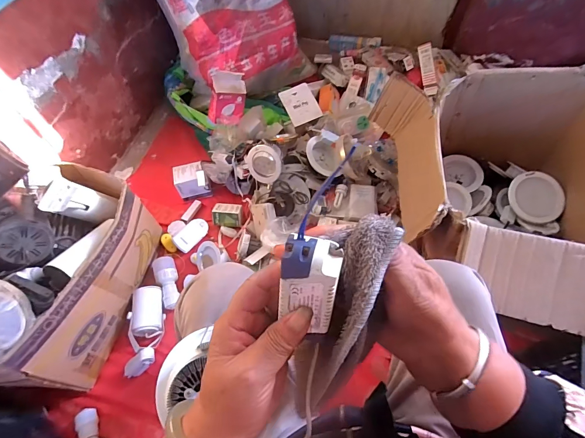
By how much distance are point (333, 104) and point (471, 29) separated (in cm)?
64.9

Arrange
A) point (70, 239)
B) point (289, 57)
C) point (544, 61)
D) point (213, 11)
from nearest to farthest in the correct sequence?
point (70, 239) < point (213, 11) < point (289, 57) < point (544, 61)

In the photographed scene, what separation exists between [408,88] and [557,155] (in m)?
0.502

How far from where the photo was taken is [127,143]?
1.168 meters

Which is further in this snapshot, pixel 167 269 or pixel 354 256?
pixel 167 269

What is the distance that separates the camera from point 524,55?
4.313ft

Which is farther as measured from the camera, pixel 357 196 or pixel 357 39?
pixel 357 39

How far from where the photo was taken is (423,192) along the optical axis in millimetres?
746

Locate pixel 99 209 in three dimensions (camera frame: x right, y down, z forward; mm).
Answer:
(-472, -22, 801)

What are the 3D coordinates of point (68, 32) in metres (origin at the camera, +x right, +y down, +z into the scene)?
(-0.604, -0.503, 0.882)

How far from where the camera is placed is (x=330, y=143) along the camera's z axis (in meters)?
0.973

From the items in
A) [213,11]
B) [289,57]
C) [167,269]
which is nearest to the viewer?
[167,269]

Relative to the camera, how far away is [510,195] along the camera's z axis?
0.902 m

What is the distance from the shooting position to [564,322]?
539mm

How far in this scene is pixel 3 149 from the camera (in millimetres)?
649

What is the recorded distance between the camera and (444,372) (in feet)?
0.770

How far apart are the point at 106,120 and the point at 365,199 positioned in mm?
859

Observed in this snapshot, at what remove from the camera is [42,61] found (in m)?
0.827

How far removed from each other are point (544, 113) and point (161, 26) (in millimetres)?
1281

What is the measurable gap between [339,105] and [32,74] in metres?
0.920

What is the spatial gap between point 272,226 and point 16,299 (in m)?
0.558

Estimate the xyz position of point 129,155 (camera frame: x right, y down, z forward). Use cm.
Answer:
(-58.8, -23.1, 118.2)
